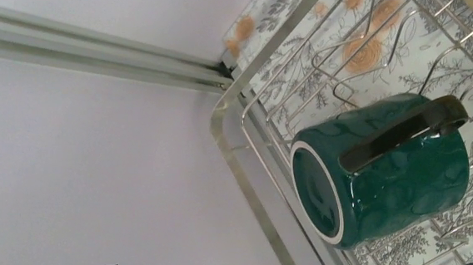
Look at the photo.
Operator: For a narrow frame that holds only half the photo, right or left, which half should go in so the dark green mug is included?
[A] right
[B] left
Robot: [A] right
Operator: Would the centre of the photo get closer to the dark green mug if the dark green mug were nudged slightly leftward?
[A] no
[B] yes
Robot: [B] yes
